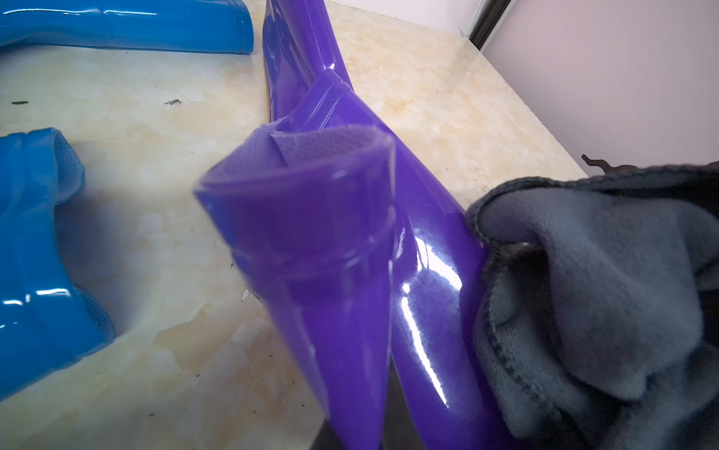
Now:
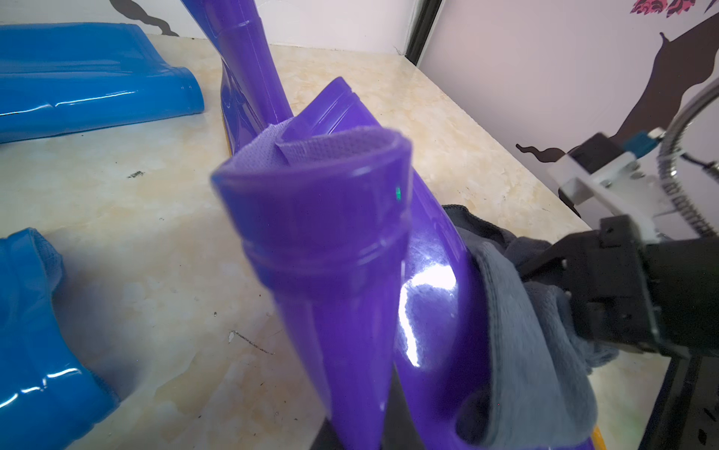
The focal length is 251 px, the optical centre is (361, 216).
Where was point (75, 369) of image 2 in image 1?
[65, 291]
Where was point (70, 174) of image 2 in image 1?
[108, 88]
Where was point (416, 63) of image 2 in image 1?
[480, 48]
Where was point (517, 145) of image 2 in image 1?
[583, 156]
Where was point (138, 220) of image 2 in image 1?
[167, 149]
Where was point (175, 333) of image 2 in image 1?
[186, 276]
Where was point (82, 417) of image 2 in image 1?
[67, 346]
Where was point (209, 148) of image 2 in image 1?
[252, 90]
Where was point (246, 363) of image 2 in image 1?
[258, 328]
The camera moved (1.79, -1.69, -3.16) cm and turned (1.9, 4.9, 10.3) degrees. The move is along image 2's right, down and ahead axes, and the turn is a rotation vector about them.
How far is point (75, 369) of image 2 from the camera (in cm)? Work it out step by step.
Match in image 1: (65, 291)
Lens distortion: small, but non-square pixels can throw off triangulation
Depth ≈ 12.0 cm
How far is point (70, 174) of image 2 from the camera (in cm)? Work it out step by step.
Match in image 1: (108, 88)
Lens distortion: small, but non-square pixels can throw off triangulation
Depth ≈ 22.3 cm
